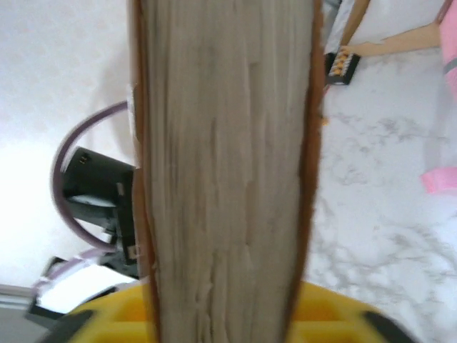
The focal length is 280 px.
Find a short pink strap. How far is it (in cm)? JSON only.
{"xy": [441, 179], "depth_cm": 34.0}
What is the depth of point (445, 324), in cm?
29.8
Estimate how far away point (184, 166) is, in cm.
5.5
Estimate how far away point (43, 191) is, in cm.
70.2
